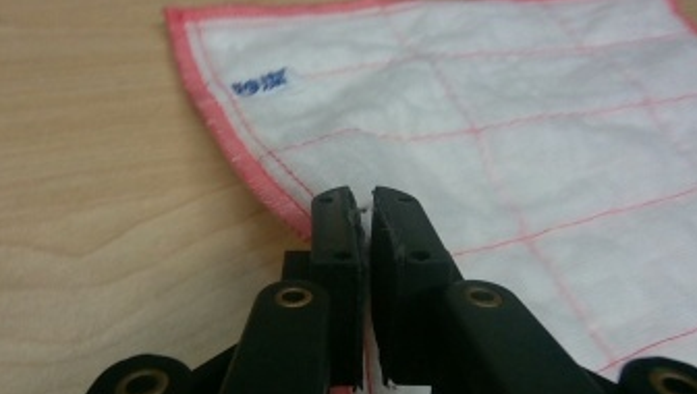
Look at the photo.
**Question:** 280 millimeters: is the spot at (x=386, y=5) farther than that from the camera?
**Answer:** Nope

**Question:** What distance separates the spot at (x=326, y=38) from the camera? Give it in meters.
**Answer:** 0.200 meters

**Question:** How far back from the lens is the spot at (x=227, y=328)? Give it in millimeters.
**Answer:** 121 millimeters

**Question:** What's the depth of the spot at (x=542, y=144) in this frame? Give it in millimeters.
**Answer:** 190 millimeters

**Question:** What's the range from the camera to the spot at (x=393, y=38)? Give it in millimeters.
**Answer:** 209 millimeters

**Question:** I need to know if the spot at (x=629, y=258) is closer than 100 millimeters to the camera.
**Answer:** Nope

